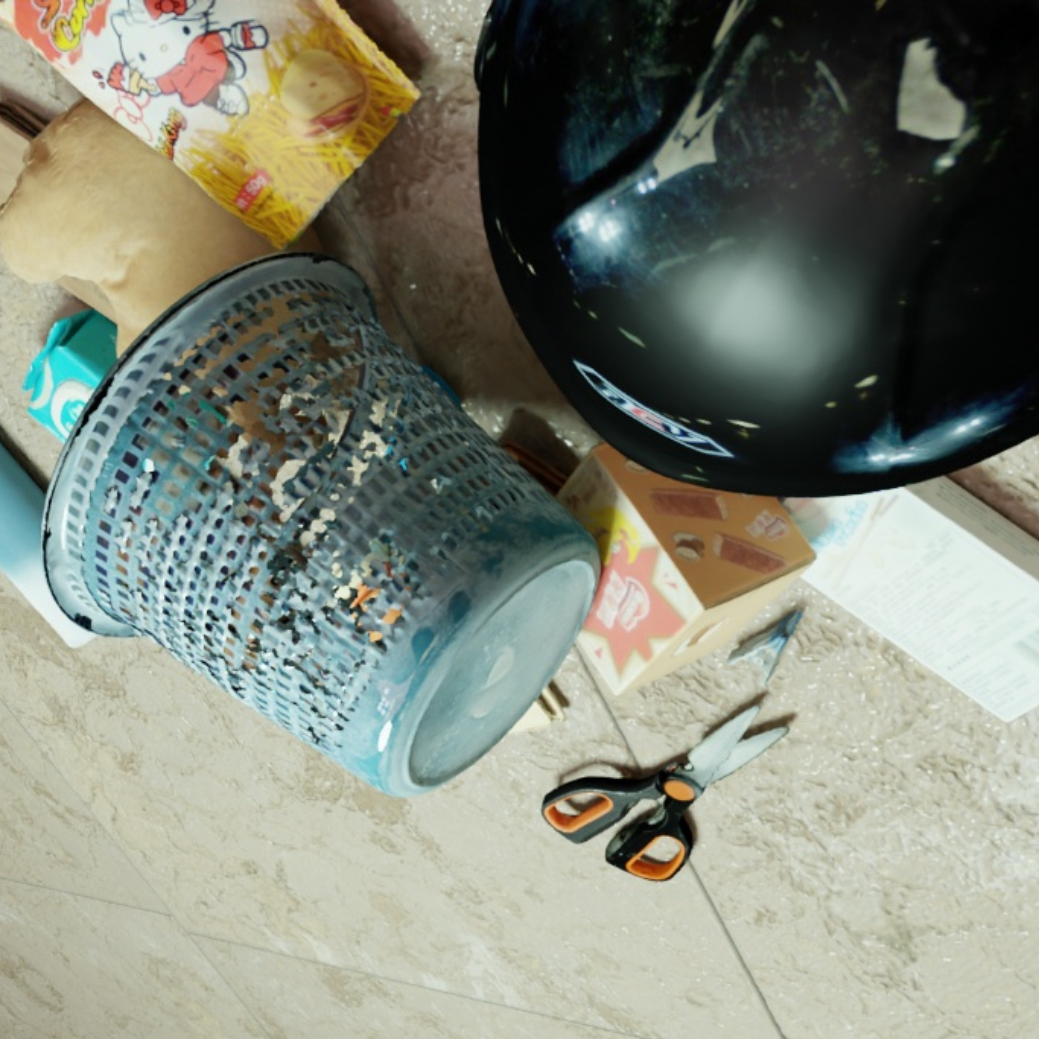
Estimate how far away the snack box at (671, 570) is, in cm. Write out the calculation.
Opposite edges: (559, 492), (814, 558)
True size ≈ 12.8 cm
Apparent size = √((814 − 559)² + (558 − 492)²) = 263 px
Focal length ≈ 1400 px
Distance = focal length × true size ÷ apparent size = 1400 × 12.8 ÷ 263 = 68.1 cm
